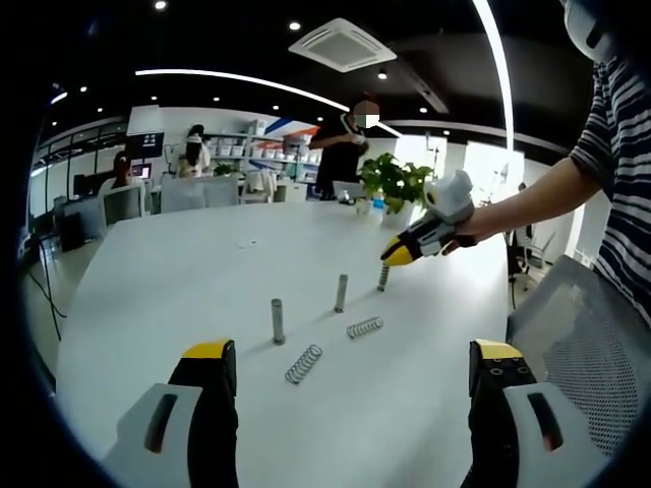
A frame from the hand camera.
| the point at (506, 155) distance to camera | 291.8 cm |
| lens-to-point at (366, 291) distance | 38.5 cm |
| farther from lens, the point at (300, 161) or the point at (331, 376) | the point at (300, 161) |
| depth separation the point at (449, 387) to the point at (177, 217) | 53.6 cm |
| depth of the point at (284, 259) | 47.6 cm |
| direct distance the point at (449, 387)–the point at (506, 155) | 448.7 cm |
